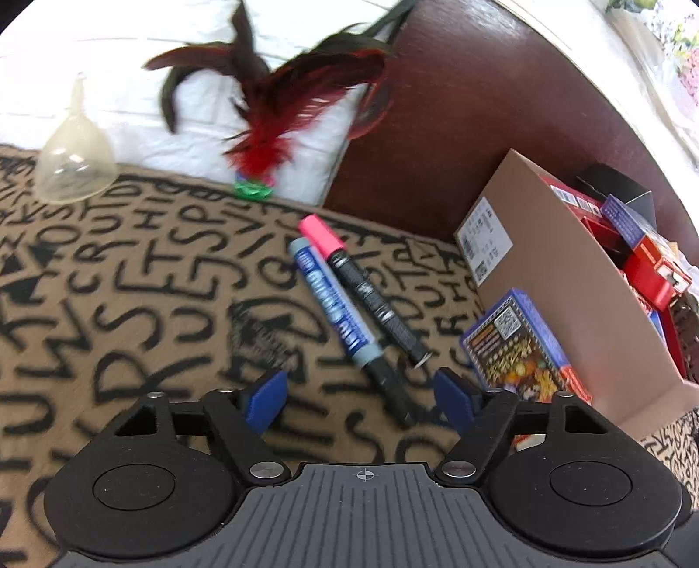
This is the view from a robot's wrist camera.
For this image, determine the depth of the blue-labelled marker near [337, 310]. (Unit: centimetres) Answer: 19.3 centimetres
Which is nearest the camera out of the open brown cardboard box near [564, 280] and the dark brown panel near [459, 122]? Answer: the open brown cardboard box
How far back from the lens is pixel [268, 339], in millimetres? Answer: 175 millimetres
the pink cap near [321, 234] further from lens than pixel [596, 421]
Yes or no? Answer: yes
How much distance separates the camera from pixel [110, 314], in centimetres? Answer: 13.8 centimetres
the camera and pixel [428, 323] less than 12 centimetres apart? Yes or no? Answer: no
